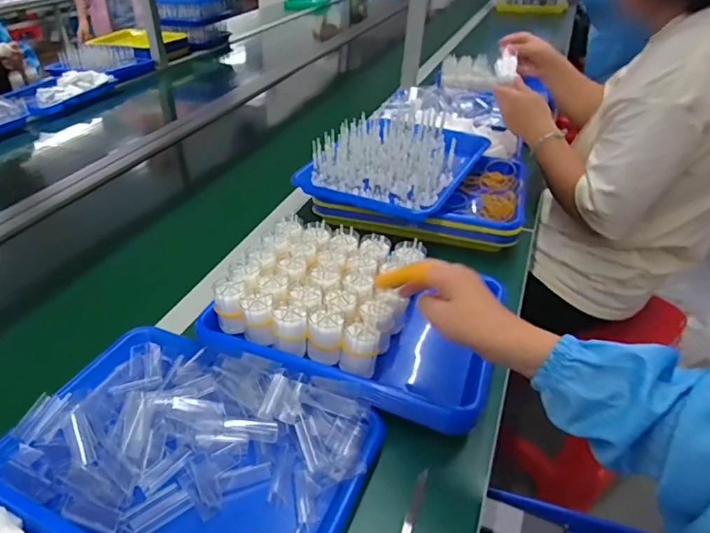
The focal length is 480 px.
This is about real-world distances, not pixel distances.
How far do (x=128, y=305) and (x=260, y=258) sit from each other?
1.188 meters

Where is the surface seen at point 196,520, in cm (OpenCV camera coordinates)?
(-13.9, 22.3, 38.8)

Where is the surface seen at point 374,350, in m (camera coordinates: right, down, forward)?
(0.018, 0.089, 0.509)

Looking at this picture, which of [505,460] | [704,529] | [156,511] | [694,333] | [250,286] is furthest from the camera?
[694,333]

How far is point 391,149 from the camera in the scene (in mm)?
882

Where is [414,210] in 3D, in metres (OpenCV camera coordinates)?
(0.084, -0.082, 0.767)

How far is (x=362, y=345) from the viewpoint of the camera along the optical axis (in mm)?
502

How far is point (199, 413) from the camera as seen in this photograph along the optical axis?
1.534ft

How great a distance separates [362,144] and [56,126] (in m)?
1.178

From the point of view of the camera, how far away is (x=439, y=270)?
46.3cm

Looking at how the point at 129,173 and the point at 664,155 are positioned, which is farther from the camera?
the point at 129,173

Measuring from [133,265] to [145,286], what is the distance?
86 millimetres

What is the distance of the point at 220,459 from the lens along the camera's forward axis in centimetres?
44.7

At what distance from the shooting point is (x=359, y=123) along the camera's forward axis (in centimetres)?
92.6

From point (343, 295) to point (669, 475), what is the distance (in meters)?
0.326

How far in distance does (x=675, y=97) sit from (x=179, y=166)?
1.748 metres

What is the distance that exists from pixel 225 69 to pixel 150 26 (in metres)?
0.555

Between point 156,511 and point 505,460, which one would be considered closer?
point 156,511

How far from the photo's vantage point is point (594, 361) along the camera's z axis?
1.255 feet

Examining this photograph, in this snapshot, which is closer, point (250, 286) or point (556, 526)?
point (250, 286)

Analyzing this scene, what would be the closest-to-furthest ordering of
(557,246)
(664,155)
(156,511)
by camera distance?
(156,511), (664,155), (557,246)

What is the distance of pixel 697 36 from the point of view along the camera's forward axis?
794 mm

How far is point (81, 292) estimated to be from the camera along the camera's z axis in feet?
5.045
